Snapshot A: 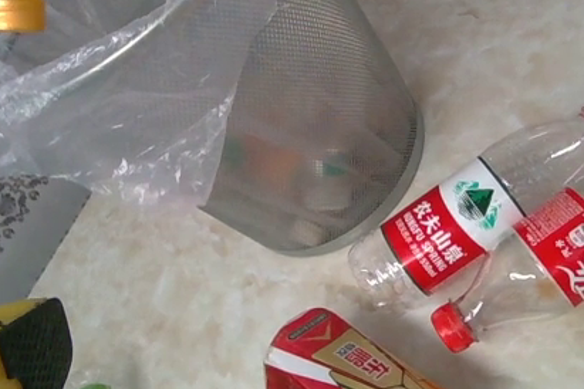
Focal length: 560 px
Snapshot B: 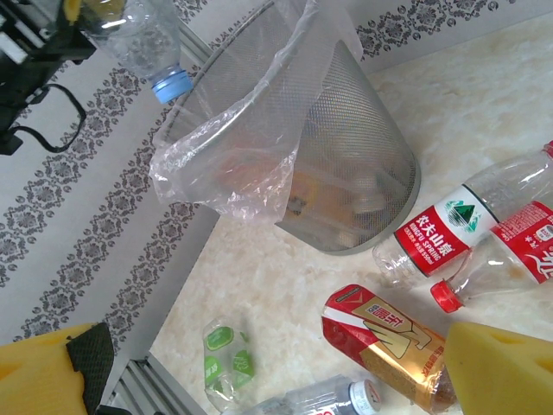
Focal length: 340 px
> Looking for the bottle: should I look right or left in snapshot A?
right
